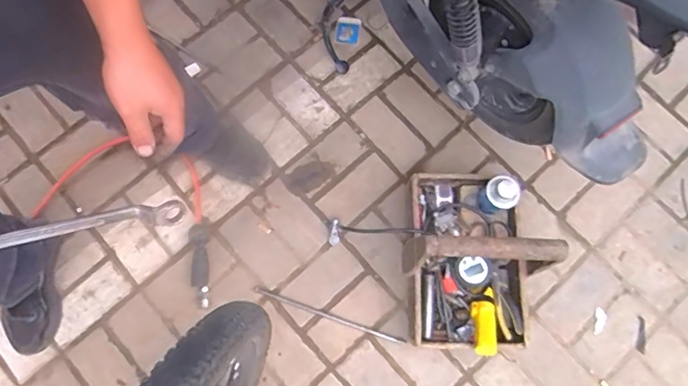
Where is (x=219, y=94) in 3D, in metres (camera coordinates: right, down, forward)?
(-0.296, -0.234, 1.186)

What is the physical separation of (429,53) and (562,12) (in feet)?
0.83

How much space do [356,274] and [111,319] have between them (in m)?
0.52

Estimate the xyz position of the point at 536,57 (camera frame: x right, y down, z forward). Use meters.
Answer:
(0.296, -0.210, 0.768)

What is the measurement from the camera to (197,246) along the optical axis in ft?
3.52

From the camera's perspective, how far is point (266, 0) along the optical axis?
4.093 feet

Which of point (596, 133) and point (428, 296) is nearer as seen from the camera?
point (596, 133)

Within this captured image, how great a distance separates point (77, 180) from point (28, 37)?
2.219 ft

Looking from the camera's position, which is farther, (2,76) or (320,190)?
(320,190)

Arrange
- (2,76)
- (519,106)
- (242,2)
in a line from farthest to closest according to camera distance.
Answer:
(242,2)
(519,106)
(2,76)

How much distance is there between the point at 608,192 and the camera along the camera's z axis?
1.13m

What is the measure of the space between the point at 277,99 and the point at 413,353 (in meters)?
0.65

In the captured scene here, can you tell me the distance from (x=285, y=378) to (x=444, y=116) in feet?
2.25

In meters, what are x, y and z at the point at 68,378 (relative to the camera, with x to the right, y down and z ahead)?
(-0.563, 0.379, 1.017)

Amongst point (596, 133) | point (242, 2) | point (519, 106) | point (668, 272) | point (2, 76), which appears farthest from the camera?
point (242, 2)

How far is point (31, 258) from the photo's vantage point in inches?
35.63

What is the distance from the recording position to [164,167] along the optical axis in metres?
1.12

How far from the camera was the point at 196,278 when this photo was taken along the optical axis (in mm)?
1057

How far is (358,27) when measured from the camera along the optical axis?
122.9 cm

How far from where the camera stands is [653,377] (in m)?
1.03

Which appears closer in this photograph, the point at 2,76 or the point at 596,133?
the point at 2,76

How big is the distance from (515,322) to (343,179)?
46.9 centimetres

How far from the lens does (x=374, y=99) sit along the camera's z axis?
1.17m
